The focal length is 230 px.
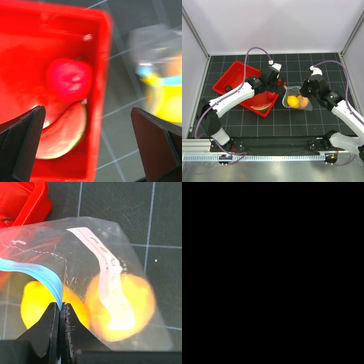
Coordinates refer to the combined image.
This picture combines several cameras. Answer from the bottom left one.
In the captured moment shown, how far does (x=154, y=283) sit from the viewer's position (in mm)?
321

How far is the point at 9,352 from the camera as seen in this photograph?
0.032m

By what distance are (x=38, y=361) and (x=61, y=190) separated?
342mm

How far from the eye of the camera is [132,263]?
322 millimetres

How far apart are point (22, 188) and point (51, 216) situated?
0.070 metres

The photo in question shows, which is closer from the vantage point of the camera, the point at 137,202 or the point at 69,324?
the point at 69,324

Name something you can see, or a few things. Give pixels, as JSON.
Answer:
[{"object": "yellow lemon", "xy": [33, 304]}, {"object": "orange ball", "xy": [124, 304]}]

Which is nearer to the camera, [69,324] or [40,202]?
[69,324]

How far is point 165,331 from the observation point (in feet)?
1.035

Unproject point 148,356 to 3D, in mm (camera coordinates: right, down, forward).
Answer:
(8, 12, 34)

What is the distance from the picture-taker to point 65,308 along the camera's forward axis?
12.7 cm

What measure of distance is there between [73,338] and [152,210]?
27.9 cm

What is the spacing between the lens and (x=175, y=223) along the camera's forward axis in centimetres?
31.9

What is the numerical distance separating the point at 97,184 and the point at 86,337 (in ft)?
0.975

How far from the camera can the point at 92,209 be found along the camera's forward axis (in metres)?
0.341

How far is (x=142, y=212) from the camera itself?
12.89 inches

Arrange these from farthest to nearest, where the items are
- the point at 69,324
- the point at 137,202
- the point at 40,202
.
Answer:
the point at 137,202
the point at 40,202
the point at 69,324

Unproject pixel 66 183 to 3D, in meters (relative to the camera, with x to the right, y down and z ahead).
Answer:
(-0.038, -0.138, 0.350)
